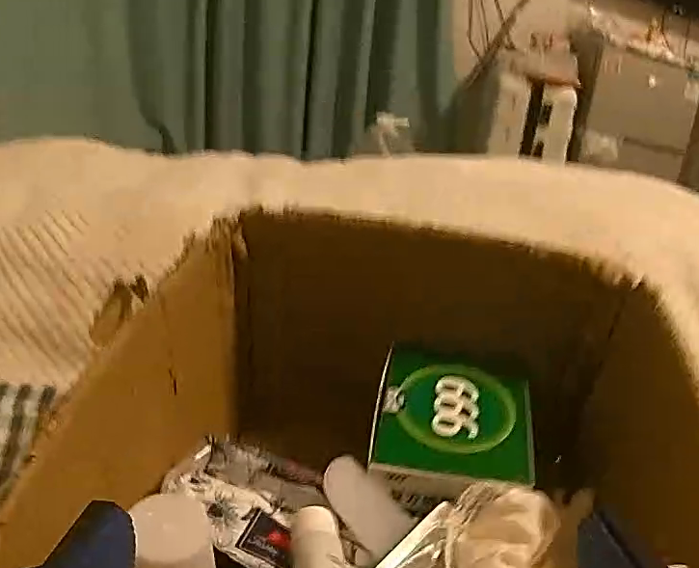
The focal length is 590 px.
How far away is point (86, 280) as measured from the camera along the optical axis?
1.379ft

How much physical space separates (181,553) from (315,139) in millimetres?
2229

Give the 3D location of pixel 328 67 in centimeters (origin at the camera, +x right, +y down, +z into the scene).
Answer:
(-8.1, -82.3, 215.6)

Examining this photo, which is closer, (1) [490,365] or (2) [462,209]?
(1) [490,365]

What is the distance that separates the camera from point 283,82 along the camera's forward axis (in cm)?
219.7

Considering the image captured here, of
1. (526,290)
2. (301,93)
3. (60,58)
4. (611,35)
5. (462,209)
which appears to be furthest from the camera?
(301,93)

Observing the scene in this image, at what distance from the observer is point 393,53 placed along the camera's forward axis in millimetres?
2059

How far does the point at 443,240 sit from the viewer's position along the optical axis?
0.956ft

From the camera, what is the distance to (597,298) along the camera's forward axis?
0.923ft

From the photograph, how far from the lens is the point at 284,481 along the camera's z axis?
24.5 centimetres

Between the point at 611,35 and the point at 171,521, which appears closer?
the point at 171,521

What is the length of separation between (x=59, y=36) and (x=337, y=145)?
1277 millimetres

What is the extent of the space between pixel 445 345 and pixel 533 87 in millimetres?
1637

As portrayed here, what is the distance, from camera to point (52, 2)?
44.91 inches

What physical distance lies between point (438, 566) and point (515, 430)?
84 mm

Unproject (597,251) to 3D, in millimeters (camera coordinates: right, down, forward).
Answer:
(195, -29, 441)

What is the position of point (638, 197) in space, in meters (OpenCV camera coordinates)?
(0.290, -0.093, 0.547)

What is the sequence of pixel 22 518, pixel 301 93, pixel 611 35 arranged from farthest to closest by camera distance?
pixel 301 93 → pixel 611 35 → pixel 22 518

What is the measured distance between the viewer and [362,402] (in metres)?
0.335

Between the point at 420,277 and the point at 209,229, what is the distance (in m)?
0.108

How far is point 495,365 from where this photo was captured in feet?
1.000

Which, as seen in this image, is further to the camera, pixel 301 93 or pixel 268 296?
pixel 301 93

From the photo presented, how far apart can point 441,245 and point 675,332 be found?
4.75 inches
